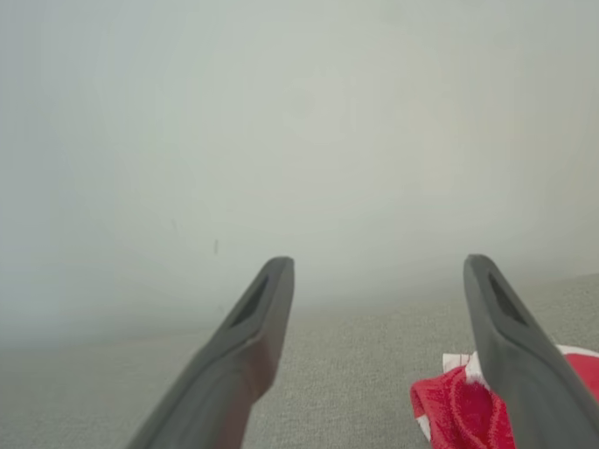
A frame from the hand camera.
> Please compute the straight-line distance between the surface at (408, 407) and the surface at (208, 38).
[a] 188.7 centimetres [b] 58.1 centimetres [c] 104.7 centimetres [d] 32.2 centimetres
d
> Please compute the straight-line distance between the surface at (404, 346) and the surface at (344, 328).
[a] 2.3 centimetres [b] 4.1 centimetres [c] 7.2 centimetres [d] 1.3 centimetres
b
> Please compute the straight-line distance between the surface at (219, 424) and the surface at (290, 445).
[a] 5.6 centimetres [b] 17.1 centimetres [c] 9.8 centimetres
b
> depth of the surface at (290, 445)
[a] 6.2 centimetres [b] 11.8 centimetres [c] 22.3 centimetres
c
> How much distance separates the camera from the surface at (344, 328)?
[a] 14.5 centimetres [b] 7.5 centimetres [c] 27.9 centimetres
c
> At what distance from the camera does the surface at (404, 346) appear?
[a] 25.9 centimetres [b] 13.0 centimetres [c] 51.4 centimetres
a
